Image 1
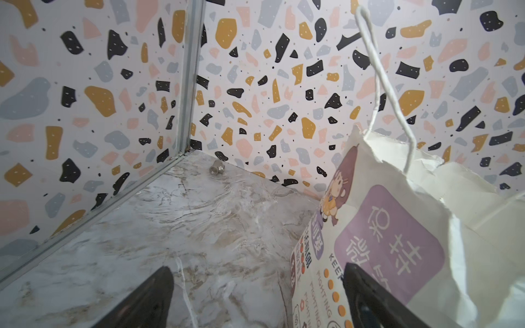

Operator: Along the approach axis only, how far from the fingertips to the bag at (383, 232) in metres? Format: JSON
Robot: {"answer_m": 0.047}
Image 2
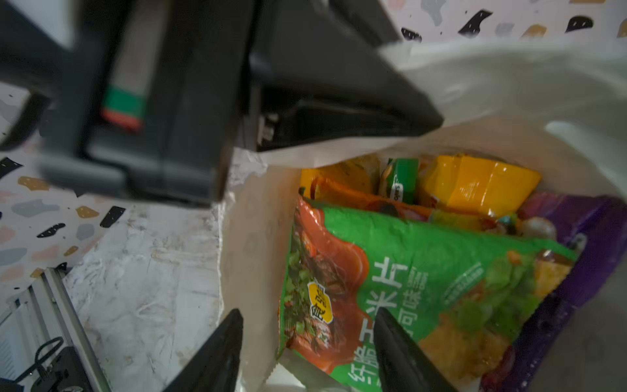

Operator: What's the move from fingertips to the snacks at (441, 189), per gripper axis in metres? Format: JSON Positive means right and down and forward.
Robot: {"right_m": 0.101, "down_m": -0.017, "forward_m": 0.085}
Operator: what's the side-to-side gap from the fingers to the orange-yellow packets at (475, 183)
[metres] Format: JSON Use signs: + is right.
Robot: {"right_m": 0.116}
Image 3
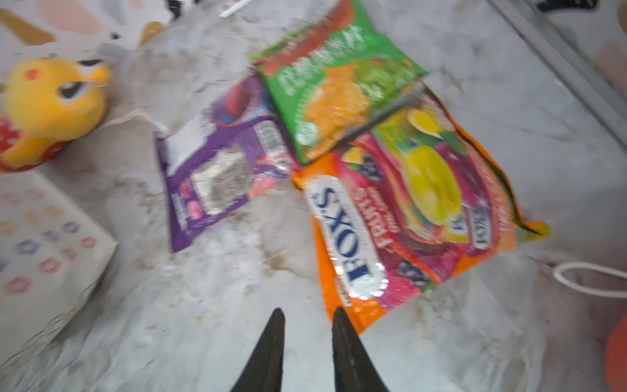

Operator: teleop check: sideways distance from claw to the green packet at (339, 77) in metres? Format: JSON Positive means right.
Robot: {"right_m": 0.030}
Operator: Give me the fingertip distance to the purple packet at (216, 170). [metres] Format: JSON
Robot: {"answer_m": 0.169}
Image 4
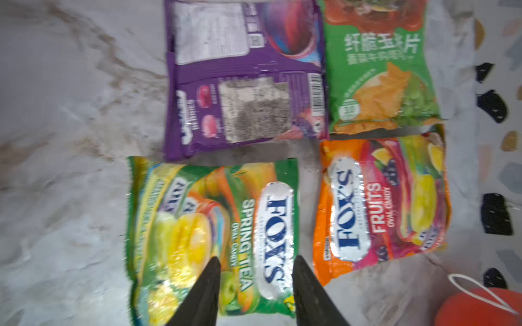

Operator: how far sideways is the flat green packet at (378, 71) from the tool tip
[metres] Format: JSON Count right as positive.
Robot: {"right_m": 0.119}
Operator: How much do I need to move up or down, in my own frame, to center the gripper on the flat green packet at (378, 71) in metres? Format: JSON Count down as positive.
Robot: {"down_m": -0.082}
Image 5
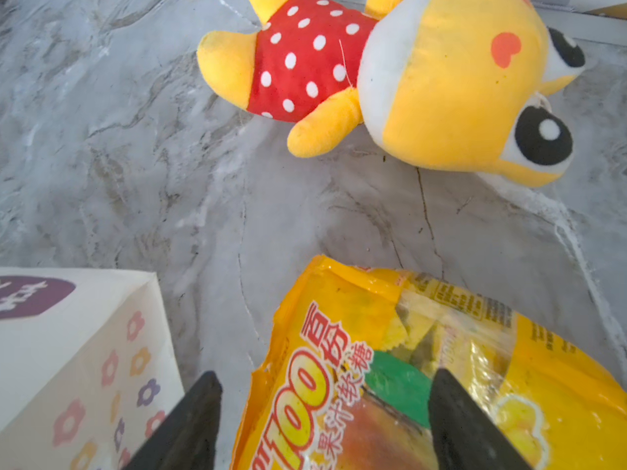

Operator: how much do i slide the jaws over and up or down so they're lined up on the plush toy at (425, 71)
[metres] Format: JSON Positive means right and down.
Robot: {"right_m": 0.047, "down_m": -0.067}
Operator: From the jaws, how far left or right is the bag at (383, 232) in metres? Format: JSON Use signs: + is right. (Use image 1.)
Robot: {"right_m": 0.100}
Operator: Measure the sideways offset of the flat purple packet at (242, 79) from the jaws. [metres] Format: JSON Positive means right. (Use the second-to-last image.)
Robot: {"right_m": -0.010}
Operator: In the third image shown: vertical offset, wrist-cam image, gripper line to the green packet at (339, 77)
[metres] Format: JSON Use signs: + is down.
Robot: {"down_m": -0.086}
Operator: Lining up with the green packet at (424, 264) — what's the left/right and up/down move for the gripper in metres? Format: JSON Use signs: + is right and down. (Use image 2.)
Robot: {"right_m": 0.059, "down_m": -0.009}
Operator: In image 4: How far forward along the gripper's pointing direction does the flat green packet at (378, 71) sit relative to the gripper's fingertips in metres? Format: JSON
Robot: {"answer_m": 0.130}
